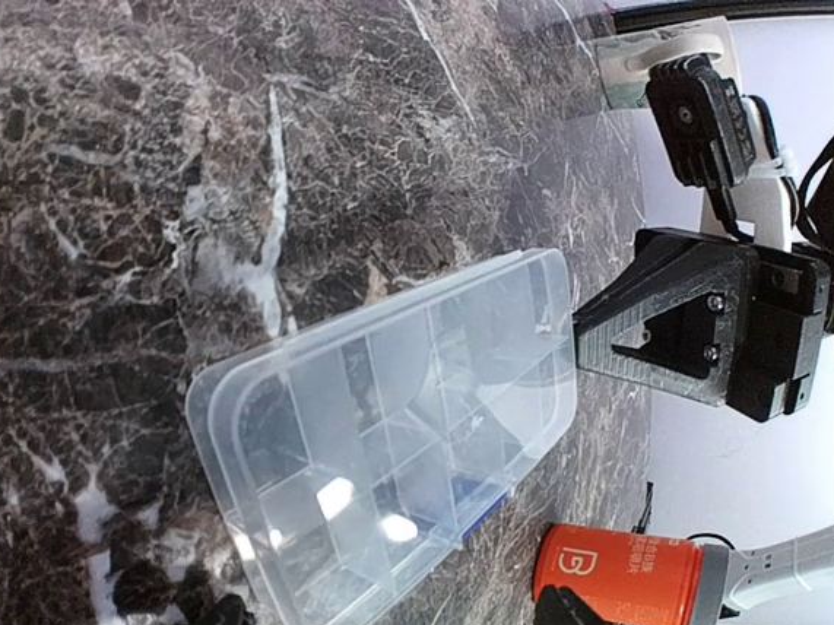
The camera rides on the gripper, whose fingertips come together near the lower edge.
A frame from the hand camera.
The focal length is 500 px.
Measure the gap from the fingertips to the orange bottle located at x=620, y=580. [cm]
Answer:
19.0
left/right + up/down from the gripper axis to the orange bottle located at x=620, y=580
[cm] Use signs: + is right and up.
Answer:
[11.9, -11.4]
